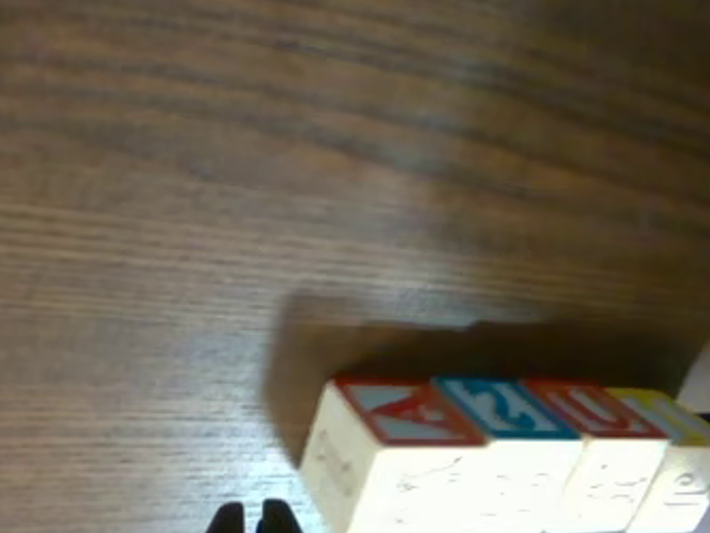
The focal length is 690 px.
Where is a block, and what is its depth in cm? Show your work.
Location: (706, 450)
Opposite edges: (672, 398), (688, 532)
Size in pixels = √((688 − 672)² + (532 − 398)²) = 135 px
True size ≈ 3.9 cm
Distance from the camera = focal length × true size ÷ size in pixels = 690 × 3.9 ÷ 135 = 19.9 cm
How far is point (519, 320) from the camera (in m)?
0.189
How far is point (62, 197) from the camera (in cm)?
13.7
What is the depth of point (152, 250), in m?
0.147
